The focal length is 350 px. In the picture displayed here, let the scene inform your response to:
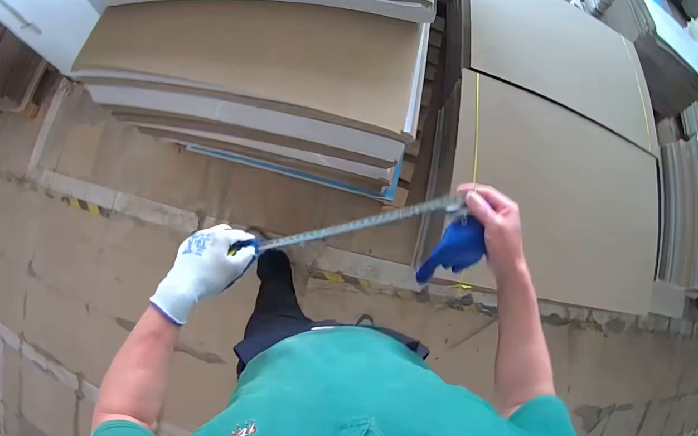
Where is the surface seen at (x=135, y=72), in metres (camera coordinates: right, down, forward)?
(-0.499, -0.351, 0.655)

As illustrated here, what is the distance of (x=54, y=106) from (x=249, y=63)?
1507 millimetres

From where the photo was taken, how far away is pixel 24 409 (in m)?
0.93

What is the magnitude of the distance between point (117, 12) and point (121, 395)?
0.92 meters

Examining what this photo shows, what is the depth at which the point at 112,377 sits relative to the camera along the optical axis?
306mm

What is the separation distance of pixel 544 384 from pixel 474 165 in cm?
70.5

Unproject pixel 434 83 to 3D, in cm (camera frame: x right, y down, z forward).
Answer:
(38.9, -57.9, 139.6)

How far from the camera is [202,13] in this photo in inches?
24.89

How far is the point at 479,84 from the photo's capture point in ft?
3.20

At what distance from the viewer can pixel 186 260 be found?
0.40 metres

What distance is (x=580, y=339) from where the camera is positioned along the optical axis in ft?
4.54

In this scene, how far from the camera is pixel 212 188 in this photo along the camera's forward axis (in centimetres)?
134.6

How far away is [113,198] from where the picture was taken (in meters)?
1.28

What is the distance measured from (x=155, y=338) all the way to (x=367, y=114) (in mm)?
572

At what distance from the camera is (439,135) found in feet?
4.30

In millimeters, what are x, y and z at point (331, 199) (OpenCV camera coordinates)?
(-68, -74, 1385)
